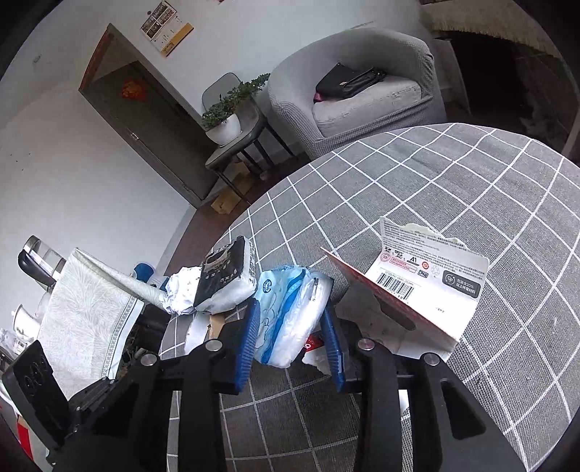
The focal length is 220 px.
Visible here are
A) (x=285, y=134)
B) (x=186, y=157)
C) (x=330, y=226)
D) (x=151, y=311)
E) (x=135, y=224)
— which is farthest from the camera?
(x=186, y=157)

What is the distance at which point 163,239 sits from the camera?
191.0 cm

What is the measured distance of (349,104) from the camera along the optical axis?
0.739m

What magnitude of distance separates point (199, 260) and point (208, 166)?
0.665 meters

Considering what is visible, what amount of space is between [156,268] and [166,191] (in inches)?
31.35

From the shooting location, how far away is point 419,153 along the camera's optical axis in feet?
0.551

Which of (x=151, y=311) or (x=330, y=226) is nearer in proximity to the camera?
(x=330, y=226)

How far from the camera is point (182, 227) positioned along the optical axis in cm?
209.7

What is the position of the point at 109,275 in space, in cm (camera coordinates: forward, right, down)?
(49.4, -52.8, 8.8)

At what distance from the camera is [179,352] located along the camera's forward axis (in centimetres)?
19.4

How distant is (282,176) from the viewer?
1.505 m

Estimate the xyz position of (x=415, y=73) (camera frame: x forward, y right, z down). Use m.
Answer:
(0.573, 0.500, -0.676)

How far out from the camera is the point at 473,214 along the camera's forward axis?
0.356 ft

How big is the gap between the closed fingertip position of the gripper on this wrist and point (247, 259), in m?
0.066

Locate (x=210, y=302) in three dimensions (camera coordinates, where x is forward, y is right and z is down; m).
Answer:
(0.161, -0.060, 0.044)

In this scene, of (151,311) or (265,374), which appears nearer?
(265,374)

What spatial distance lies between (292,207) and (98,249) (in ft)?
6.307

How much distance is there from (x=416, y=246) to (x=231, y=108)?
4.276 feet

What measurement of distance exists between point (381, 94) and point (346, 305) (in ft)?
2.902

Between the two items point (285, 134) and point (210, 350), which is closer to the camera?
point (210, 350)

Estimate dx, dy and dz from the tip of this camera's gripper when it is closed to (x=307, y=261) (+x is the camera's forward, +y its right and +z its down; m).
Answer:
(0.044, 0.013, -0.024)

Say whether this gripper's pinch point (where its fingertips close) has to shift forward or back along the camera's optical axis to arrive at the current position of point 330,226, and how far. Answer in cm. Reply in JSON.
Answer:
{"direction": "forward", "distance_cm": 5.2}

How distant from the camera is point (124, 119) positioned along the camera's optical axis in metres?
1.532

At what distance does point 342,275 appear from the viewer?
0.481 feet

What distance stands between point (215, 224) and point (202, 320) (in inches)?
64.03

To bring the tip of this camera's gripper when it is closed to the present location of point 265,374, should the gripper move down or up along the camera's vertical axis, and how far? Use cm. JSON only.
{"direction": "down", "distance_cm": 5.1}

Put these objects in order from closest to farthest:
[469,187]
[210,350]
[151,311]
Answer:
1. [210,350]
2. [469,187]
3. [151,311]
